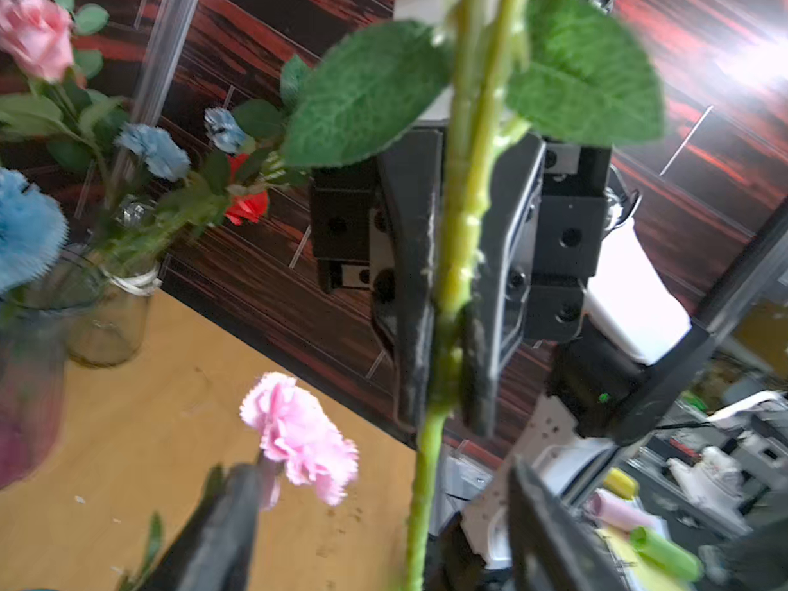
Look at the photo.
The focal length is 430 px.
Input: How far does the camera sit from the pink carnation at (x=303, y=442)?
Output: 20.4 centimetres.
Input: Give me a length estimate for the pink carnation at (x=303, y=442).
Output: 6.3 centimetres.
